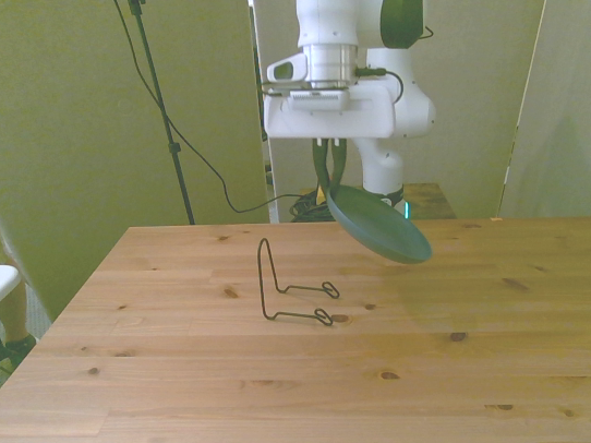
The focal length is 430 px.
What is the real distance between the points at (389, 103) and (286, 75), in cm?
15.4
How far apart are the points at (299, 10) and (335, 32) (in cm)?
6.0
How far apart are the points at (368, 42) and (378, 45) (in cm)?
1.8
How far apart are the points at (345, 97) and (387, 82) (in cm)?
6.3
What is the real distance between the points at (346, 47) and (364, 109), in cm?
8.6
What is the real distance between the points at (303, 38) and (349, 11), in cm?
7.0
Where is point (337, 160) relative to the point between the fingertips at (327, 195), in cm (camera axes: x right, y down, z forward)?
1.5, -5.1, -2.5
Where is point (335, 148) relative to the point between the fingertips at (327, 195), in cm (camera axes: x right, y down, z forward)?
1.1, -6.6, -4.0
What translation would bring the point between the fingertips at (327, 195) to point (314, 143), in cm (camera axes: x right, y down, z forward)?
-2.1, -7.6, -3.4
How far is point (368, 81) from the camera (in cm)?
60.6
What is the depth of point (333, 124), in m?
0.637
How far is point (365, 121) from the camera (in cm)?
62.3
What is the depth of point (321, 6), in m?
0.565
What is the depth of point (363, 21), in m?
0.633
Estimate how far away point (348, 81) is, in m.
0.614
